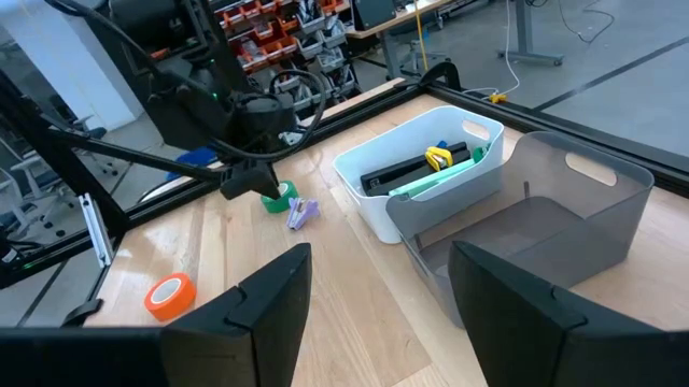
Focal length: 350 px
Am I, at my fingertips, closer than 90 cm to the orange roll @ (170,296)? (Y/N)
Y

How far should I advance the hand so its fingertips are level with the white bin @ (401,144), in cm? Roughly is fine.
It's 41 cm.

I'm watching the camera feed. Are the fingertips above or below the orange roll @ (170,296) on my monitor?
The fingertips appear above the orange roll @ (170,296) in the camera image.

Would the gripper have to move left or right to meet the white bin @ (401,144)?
For the white bin @ (401,144), it's right.

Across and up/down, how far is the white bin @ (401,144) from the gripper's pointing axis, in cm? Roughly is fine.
It's 7 cm right and 5 cm down in the gripper's frame.

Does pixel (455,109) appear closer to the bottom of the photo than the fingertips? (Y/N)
N.

